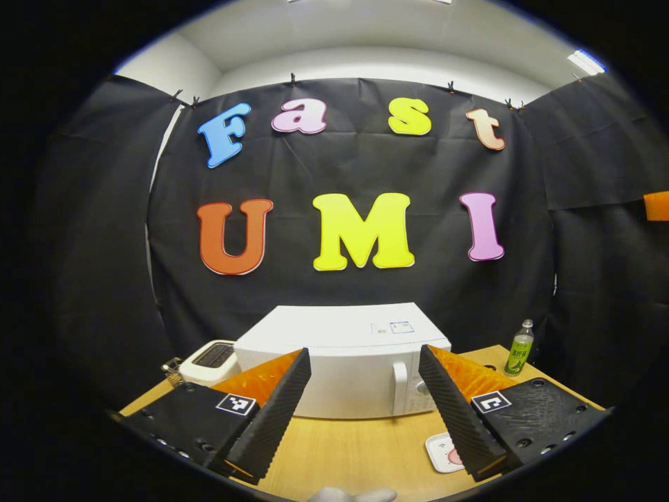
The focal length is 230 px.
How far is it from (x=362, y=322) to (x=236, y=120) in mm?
1025

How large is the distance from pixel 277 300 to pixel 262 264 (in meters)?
0.151

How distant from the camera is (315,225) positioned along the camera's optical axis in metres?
0.758

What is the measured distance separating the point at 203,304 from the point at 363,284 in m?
0.623

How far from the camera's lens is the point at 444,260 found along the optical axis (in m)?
0.731

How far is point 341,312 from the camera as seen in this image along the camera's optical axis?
21.94 inches

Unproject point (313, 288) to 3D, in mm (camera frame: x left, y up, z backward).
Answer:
(74, -146, -748)

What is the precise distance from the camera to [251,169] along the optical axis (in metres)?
0.765

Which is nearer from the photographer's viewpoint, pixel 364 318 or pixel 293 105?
pixel 364 318

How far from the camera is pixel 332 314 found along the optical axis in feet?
1.764

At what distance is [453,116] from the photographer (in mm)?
755

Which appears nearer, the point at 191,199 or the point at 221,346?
the point at 221,346

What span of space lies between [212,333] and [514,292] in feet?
4.080

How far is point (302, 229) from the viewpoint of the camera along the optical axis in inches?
29.80

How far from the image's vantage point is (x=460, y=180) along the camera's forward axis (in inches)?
29.31

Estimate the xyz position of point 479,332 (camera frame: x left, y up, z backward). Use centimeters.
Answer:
(-57.5, -37.7, -70.3)

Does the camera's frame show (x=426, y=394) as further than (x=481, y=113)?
No
